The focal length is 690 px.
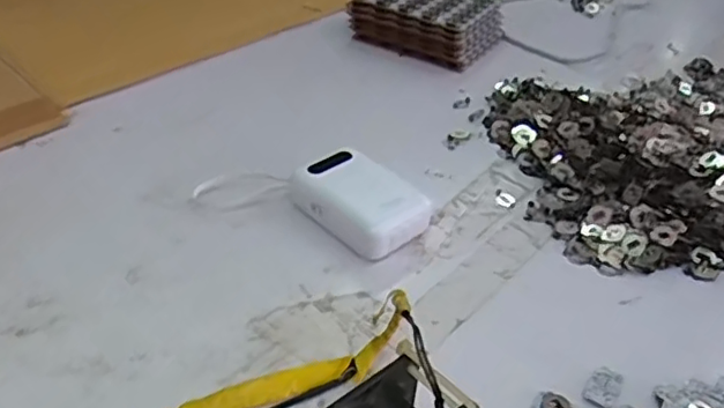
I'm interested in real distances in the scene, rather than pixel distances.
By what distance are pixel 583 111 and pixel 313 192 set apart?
28.7 cm

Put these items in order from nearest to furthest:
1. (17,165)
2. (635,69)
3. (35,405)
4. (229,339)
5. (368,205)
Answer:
(35,405)
(229,339)
(368,205)
(17,165)
(635,69)

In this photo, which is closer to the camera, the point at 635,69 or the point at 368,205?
the point at 368,205

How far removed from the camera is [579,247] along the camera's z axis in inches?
21.09

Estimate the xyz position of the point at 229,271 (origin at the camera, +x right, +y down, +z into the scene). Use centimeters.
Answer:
(-10.0, 5.0, 51.4)

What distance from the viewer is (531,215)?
57.1cm

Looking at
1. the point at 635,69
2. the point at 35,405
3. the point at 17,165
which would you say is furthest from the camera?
the point at 635,69

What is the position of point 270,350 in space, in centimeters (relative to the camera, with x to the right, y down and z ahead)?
(-6.0, 9.7, 45.1)

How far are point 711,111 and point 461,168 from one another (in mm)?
298

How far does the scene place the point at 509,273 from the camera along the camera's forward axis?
51.9cm

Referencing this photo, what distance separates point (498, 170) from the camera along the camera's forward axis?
2.056 feet

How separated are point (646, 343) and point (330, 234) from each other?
240 millimetres

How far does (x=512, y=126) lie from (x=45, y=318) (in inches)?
17.14

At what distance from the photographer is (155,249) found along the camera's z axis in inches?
20.89

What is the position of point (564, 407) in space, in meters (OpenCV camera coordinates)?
(0.124, 0.124, 0.417)

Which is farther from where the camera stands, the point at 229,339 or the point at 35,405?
the point at 229,339

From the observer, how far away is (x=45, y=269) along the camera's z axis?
0.510 metres

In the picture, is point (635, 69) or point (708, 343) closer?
point (708, 343)

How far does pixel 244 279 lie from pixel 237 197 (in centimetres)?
9.3

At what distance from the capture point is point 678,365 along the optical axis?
1.460 ft

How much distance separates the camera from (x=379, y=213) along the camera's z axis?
1.705 feet

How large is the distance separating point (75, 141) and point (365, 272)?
12.02 inches

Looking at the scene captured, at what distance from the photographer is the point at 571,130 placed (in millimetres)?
635
